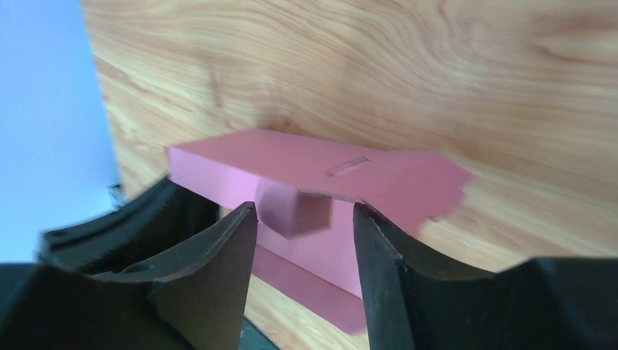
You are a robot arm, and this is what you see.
Q1. How far into the scene is the half-open paper box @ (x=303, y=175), counting from the camera?
A1. The half-open paper box is at a depth of 16 centimeters.

